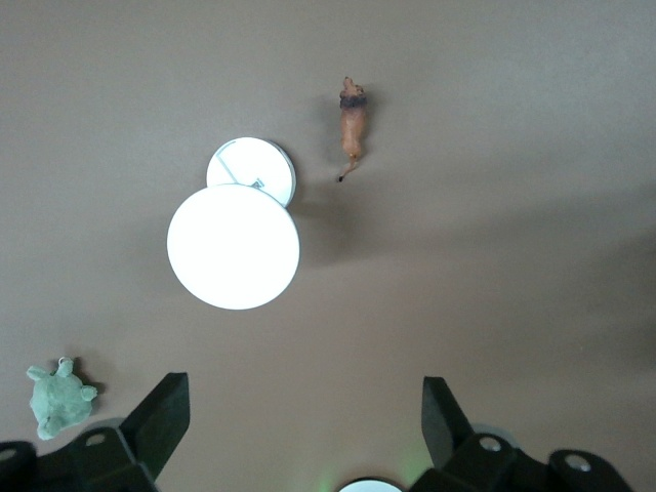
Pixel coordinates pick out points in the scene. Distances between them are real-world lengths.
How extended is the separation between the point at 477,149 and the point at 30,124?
63.7cm

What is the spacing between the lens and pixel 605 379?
0.622m

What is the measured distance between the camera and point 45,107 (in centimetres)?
56.0

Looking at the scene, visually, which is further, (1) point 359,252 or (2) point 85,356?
(2) point 85,356

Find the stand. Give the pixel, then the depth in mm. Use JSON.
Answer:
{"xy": [233, 246], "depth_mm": 355}

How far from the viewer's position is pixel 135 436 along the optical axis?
0.114 metres

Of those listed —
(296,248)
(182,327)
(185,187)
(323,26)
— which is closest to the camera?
(296,248)

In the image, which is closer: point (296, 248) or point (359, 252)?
point (296, 248)

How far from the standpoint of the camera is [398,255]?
589 millimetres

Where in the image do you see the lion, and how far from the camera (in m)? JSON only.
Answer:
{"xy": [353, 122], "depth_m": 0.489}

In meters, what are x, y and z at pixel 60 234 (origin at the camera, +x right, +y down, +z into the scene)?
(-0.416, -0.025, 0.606)

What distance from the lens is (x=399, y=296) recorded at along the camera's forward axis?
605mm

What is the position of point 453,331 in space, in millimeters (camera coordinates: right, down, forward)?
(190, 126, 615)

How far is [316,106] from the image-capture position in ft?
1.781

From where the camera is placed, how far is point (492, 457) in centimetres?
10.0

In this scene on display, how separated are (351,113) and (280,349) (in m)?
0.375

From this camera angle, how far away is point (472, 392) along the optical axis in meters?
0.638

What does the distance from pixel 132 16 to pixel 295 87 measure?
0.236 m

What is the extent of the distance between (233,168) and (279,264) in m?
0.234
